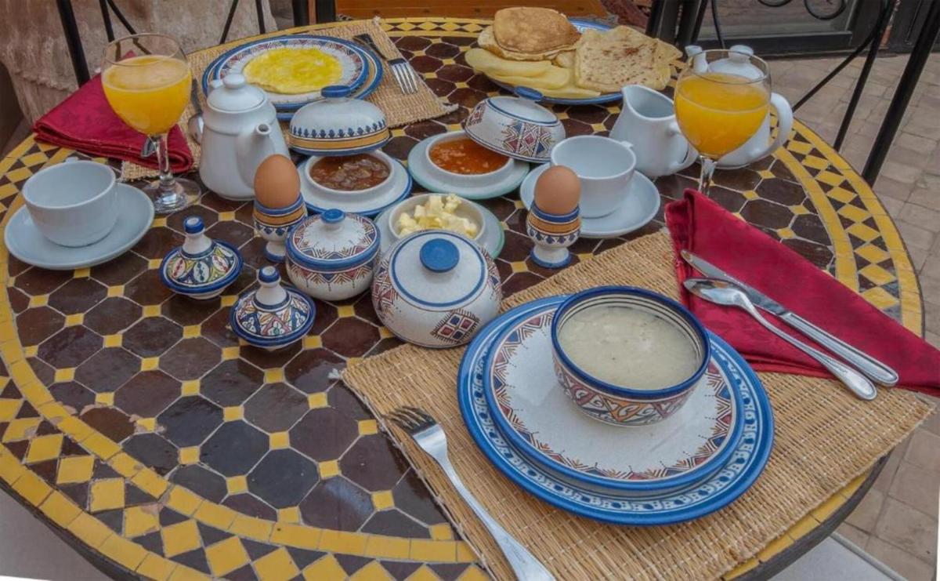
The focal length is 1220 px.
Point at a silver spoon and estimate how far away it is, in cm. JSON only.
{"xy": [744, 303], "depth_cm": 109.4}
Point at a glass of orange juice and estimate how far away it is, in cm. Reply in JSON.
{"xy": [152, 103], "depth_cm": 117.5}
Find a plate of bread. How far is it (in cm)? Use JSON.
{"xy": [569, 56], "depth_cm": 145.8}
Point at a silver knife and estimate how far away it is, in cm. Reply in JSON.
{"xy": [803, 325], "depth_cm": 107.4}
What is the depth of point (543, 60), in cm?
145.0
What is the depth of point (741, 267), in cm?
113.8
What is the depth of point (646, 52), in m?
1.47
